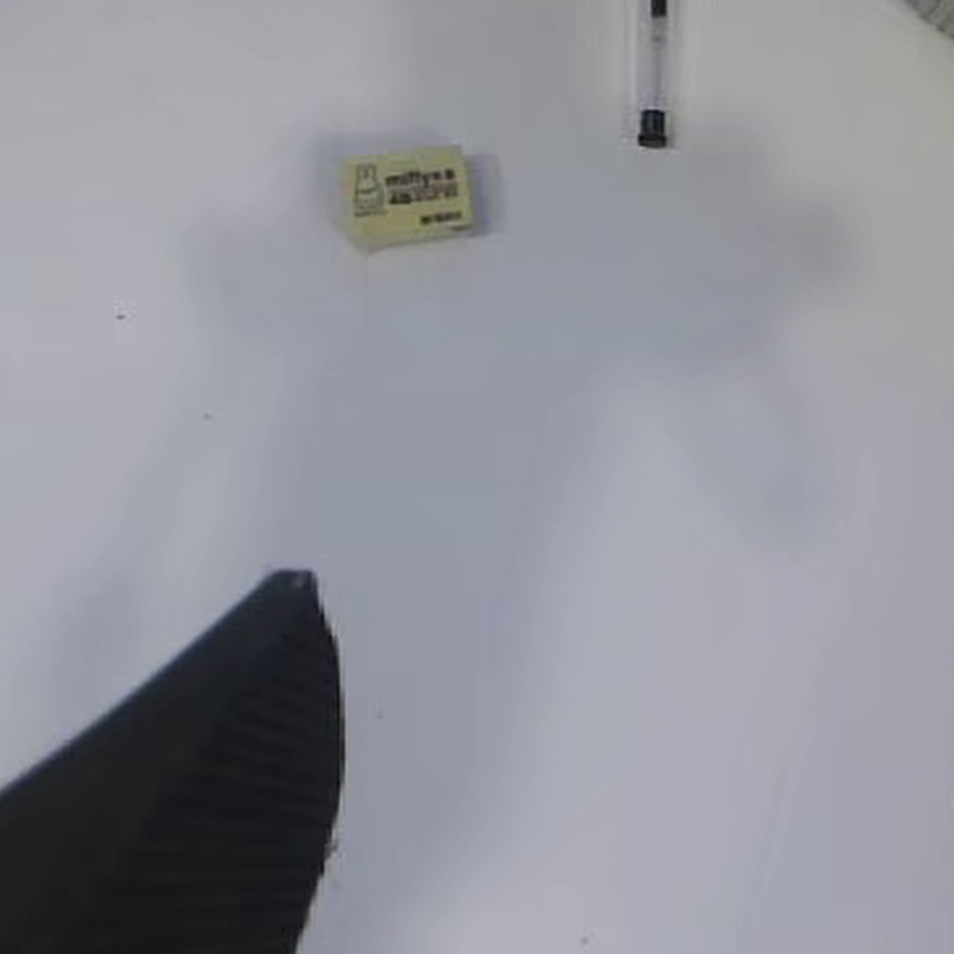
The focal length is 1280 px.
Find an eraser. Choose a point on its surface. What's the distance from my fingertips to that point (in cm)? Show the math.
Where the fingertips would meet: pixel (651, 606), depth ≈ 12.1 cm
Eraser: pixel (406, 199), depth ≈ 32.9 cm
Forward = object depth − fingertip depth = 32.9 − 12.1 = 20.8 cm
Right of the fingertips ≈ -6.5 cm
Down from the fingertips ≈ -6.1 cm
Distance = √(forward² + right² + down²) = √(20.8² + (-6.5)² + (-6.1)²) = 22.6 cm
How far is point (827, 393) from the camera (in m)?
0.35
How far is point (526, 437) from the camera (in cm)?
33.4
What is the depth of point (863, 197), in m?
0.36
